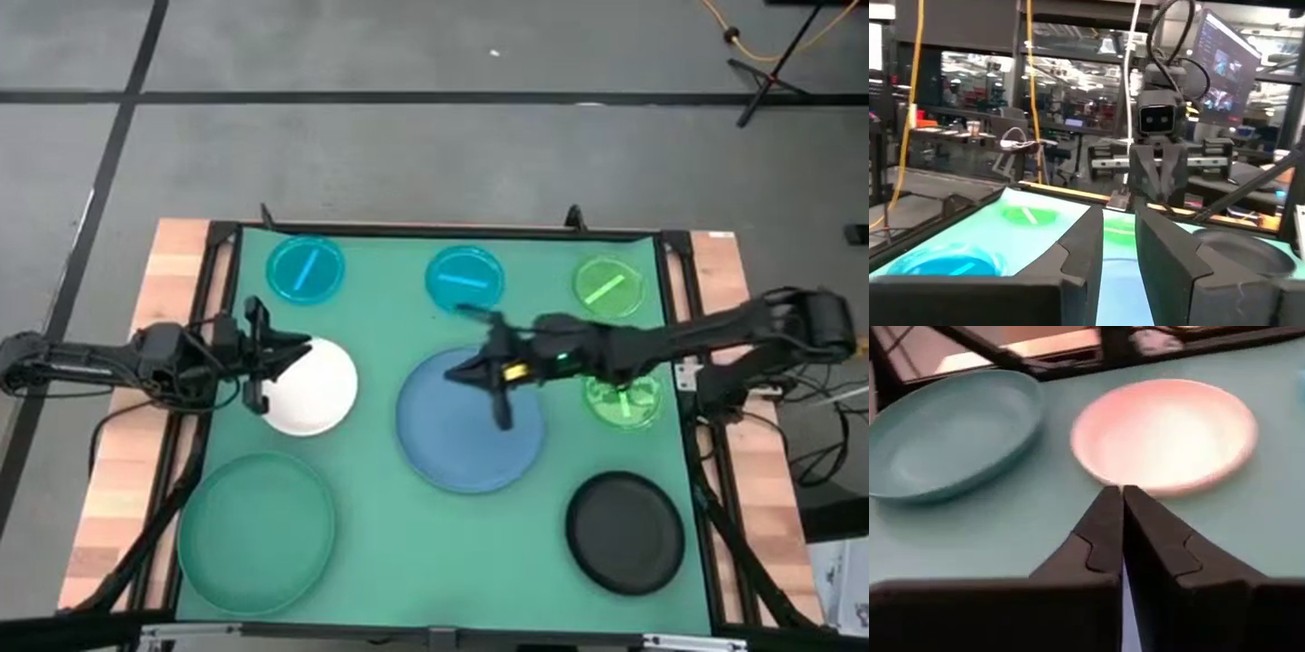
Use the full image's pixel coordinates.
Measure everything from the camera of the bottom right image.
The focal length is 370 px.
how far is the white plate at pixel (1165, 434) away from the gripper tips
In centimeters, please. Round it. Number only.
31

